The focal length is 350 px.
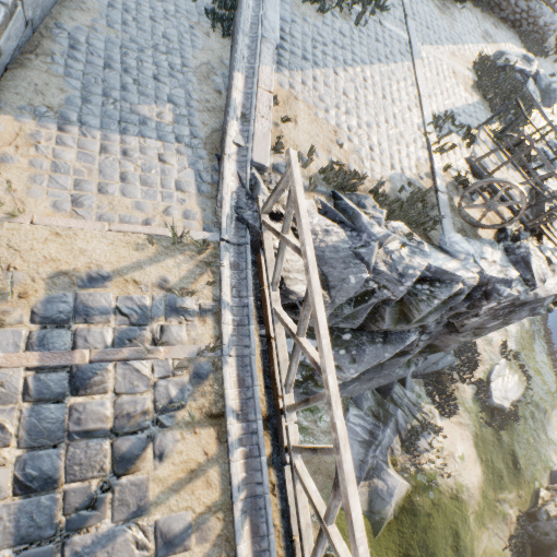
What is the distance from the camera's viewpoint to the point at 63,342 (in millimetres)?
3525

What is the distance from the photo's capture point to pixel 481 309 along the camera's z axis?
7076 millimetres

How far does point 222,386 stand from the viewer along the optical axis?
13.0ft

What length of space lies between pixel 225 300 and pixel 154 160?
240 cm

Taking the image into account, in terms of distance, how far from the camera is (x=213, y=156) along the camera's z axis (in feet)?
18.6

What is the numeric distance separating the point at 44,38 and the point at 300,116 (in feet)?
13.6

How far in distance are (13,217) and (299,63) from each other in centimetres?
585

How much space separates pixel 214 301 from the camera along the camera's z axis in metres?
4.33

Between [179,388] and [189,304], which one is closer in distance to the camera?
[179,388]

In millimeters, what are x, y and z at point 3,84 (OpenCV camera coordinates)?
(-3603, -2531, 4858)

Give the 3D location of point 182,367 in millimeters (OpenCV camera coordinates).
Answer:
(-1005, 950, 3683)

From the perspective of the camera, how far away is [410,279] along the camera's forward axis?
5.92m

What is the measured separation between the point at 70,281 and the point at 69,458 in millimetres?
1742

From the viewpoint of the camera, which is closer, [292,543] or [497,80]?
[292,543]

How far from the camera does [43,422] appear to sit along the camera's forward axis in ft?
10.5

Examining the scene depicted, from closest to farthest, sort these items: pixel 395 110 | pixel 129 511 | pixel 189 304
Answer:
1. pixel 129 511
2. pixel 189 304
3. pixel 395 110

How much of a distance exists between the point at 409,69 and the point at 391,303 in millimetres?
6348

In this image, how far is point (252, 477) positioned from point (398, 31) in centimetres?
1095

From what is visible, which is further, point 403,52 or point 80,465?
point 403,52

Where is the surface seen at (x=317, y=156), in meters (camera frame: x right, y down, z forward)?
(0.64, -1.97, 5.80)

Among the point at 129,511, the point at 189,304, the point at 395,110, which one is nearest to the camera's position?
the point at 129,511

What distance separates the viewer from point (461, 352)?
15836mm

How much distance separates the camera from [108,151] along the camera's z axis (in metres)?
4.90
